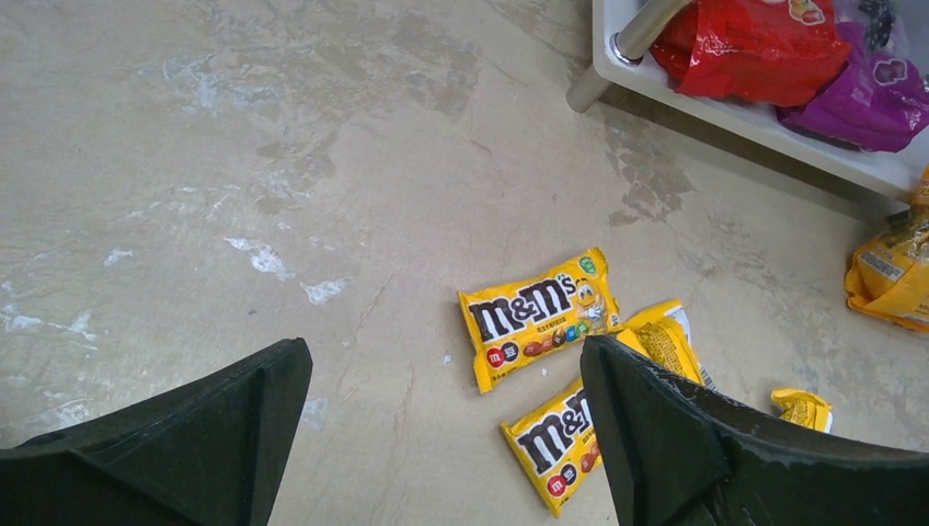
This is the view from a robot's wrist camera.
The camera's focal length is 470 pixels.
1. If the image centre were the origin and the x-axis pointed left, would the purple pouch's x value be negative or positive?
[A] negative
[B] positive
A
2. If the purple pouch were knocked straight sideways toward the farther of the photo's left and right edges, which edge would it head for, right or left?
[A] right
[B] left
B
